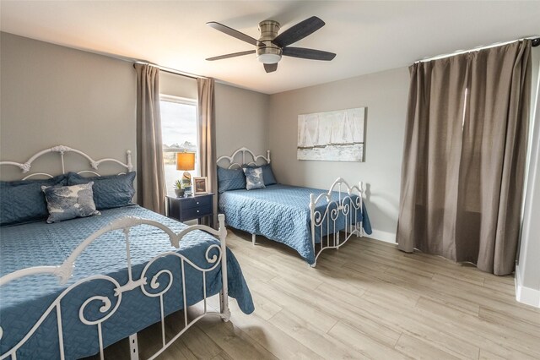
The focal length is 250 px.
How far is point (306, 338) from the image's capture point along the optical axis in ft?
5.64

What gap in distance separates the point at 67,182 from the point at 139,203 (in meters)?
0.80

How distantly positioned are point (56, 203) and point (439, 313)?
3423 millimetres

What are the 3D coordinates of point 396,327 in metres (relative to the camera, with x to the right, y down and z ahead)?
(0.94, 1.09, 1.82)

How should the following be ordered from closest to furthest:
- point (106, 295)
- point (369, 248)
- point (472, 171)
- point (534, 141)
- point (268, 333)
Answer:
1. point (106, 295)
2. point (268, 333)
3. point (534, 141)
4. point (472, 171)
5. point (369, 248)

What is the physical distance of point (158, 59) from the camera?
2949mm

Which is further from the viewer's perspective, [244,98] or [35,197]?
[244,98]

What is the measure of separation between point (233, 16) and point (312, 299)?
8.15 ft

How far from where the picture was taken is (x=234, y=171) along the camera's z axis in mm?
4090

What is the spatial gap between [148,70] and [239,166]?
6.51ft

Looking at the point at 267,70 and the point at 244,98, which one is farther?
the point at 244,98

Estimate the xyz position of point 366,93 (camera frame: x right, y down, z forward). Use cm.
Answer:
(138, -124, 352)

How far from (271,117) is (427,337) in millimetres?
4007

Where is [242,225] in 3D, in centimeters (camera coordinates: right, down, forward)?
(-39, 64, 348)

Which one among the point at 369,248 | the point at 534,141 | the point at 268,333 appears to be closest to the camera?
the point at 268,333

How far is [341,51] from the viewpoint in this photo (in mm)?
2717

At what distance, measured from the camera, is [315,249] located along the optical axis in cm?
310

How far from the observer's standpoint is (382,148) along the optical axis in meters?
3.43

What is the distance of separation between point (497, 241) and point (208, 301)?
115 inches

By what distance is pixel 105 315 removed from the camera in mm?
1275

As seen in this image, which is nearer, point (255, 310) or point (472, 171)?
point (255, 310)

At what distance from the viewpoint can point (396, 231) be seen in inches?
128

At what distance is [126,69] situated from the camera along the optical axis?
9.80ft
